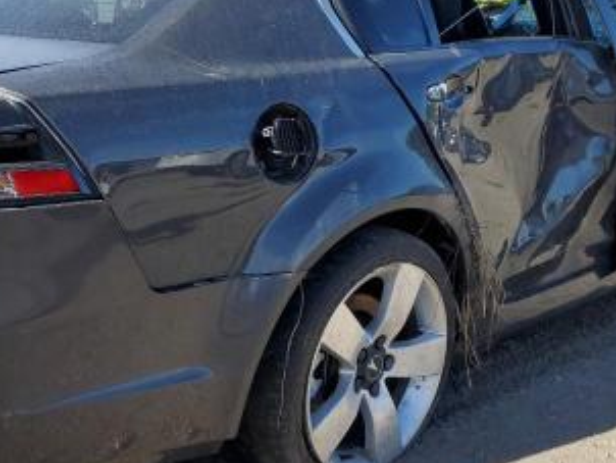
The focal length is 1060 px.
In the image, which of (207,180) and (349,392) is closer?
(207,180)

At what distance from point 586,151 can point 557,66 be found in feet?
1.02

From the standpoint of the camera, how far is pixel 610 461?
3143 mm

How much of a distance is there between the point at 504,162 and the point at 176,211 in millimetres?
1241

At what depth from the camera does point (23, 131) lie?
2.15 meters

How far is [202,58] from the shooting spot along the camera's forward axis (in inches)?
98.2

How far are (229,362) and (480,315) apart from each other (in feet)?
3.29

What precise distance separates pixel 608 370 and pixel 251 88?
6.28 feet

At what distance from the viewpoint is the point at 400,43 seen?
2963 mm

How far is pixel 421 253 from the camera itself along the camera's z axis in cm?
295

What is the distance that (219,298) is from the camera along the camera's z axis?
243 cm

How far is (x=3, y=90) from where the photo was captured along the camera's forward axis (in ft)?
7.07

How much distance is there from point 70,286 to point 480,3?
1735mm

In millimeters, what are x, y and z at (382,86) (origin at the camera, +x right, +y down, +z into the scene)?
(194, -381, 2812)

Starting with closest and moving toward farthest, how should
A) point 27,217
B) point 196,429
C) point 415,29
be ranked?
point 27,217 → point 196,429 → point 415,29

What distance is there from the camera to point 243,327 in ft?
8.15

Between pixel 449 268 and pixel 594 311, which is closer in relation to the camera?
pixel 449 268

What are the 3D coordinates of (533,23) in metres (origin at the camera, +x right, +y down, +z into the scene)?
(0.72, -0.67, 3.45)

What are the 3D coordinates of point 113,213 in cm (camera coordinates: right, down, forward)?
(-41, -4, 222)

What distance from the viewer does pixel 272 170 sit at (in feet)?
8.23

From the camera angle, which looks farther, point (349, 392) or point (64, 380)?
point (349, 392)

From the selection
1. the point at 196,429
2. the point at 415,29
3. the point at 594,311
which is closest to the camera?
the point at 196,429

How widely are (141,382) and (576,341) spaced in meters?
2.15
